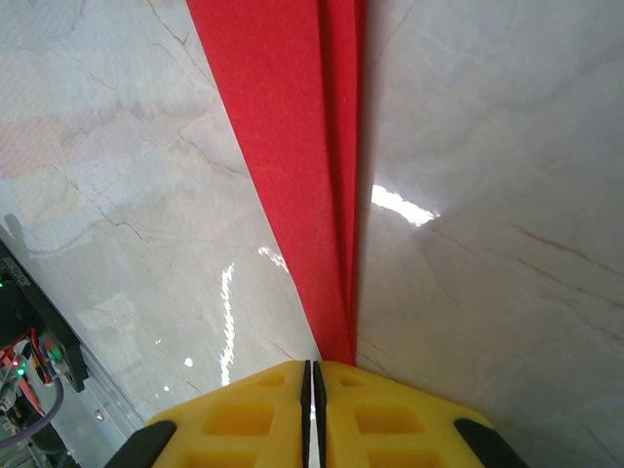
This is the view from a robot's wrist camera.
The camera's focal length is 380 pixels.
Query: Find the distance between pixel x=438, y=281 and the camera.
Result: About 63 mm
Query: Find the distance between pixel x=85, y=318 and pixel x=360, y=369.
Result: About 226 mm
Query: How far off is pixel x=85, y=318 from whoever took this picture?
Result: About 245 mm
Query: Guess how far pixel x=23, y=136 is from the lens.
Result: About 187 mm
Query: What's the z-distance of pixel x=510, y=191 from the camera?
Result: About 51 mm
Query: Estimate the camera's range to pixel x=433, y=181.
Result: About 57 mm
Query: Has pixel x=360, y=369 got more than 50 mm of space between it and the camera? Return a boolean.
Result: True
